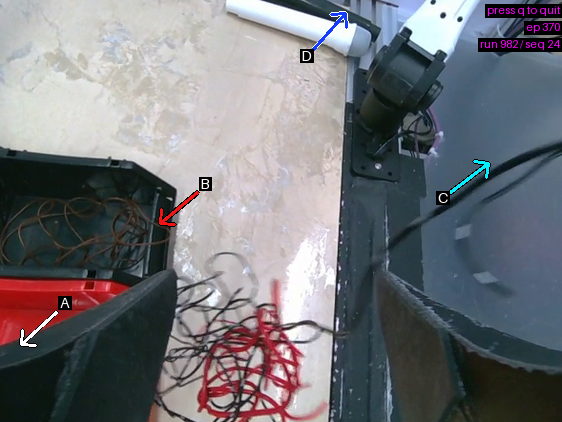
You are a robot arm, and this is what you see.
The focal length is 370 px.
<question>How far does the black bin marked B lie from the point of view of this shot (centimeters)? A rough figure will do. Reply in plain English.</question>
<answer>Roughly 39 centimetres.</answer>
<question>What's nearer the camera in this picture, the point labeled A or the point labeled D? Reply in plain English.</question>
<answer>The point labeled A.</answer>
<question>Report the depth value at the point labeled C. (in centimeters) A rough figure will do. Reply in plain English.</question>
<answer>I'd say 57 centimetres.</answer>
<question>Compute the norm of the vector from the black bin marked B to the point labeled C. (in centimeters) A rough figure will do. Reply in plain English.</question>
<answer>Somewhere around 49 centimetres.</answer>
